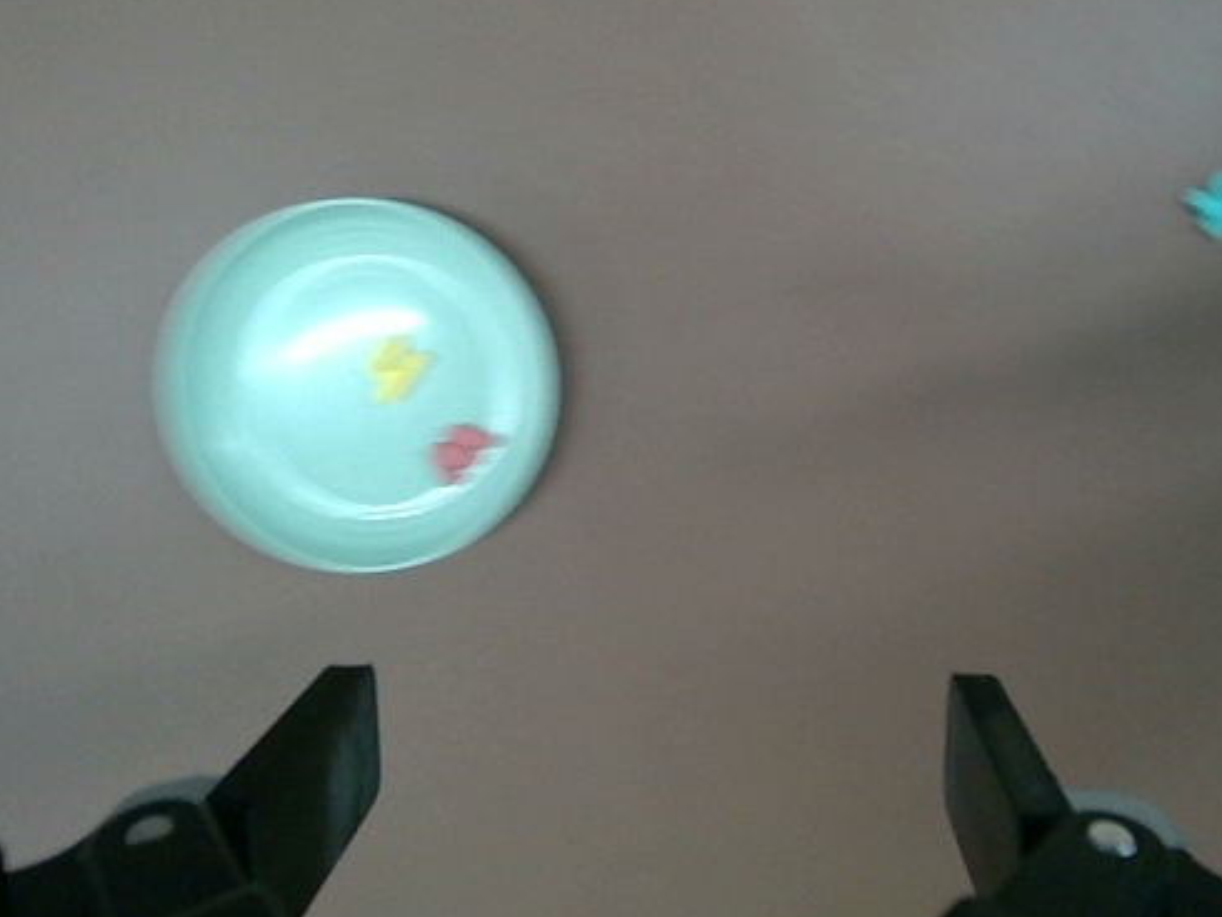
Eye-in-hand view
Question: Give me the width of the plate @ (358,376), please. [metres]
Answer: around 0.208 meters

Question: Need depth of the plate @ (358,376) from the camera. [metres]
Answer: around 0.527 meters

